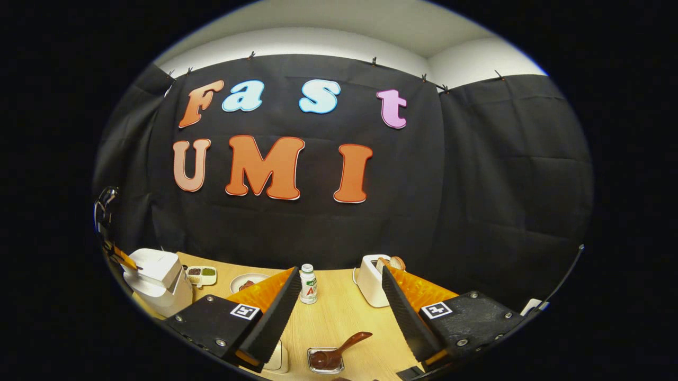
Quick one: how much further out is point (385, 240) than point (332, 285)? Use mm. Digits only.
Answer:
255
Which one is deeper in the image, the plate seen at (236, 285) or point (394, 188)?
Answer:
point (394, 188)
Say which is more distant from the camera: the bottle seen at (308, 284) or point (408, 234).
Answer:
point (408, 234)
